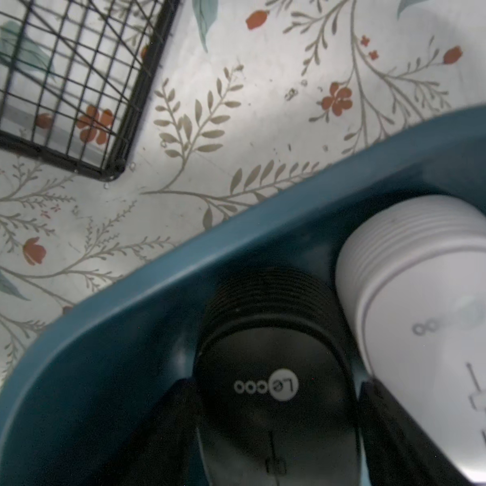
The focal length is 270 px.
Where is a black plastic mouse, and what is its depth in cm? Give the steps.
Position in the image: (272, 371)
Opposite edges: (196, 384), (351, 374)
Span in the image = sqrt((351 - 196)^2 + (384 - 374)^2) = 155 px
Real span ≈ 4.7 cm
Depth = focal length * real span / span in the image = 270 * 4.7 / 155 = 8.2 cm
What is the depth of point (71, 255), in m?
0.123
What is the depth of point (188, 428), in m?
0.081
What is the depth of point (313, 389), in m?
0.081
